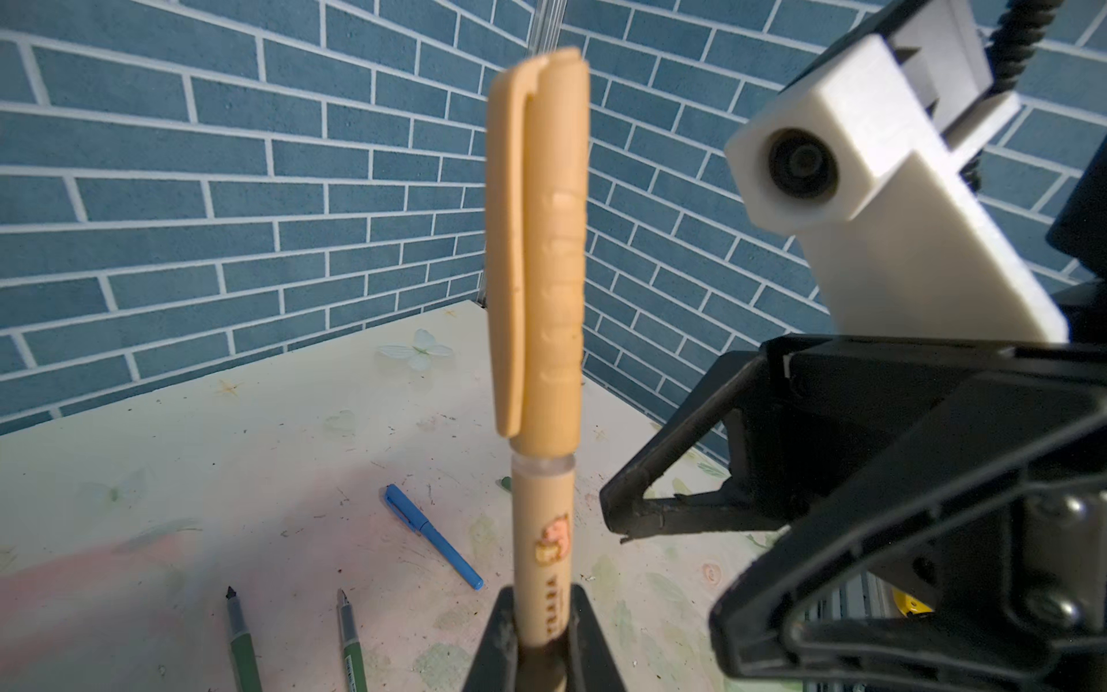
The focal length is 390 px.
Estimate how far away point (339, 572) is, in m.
0.339
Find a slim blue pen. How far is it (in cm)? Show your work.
Pixel: (398, 500)
Edge pixels: (386, 489), (479, 589)
Apparent size = √((479 - 386)² + (589 - 489)²) = 137 px
Real size ≈ 13.3 cm
Distance from the camera = focal length × real size / apparent size = 390 × 13.3 / 137 = 37.9 cm
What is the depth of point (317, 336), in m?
0.560
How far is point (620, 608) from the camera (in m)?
0.385
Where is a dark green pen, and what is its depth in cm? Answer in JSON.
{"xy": [351, 647], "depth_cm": 29.5}
